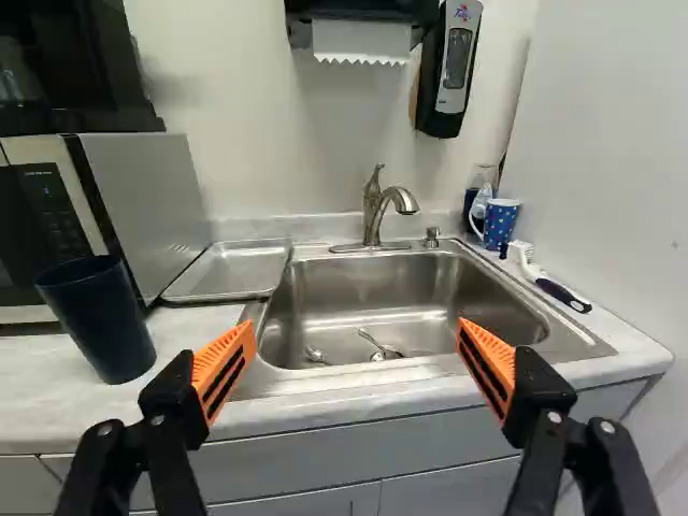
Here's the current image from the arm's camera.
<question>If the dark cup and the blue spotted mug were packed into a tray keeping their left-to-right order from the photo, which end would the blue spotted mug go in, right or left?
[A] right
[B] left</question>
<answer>[A]</answer>
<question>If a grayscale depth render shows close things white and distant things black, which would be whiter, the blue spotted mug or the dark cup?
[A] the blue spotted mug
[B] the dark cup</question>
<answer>[B]</answer>
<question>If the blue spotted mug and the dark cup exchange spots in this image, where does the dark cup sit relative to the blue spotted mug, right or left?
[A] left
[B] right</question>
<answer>[B]</answer>
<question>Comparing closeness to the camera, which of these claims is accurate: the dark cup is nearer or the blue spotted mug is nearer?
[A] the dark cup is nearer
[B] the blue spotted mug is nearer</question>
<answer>[A]</answer>
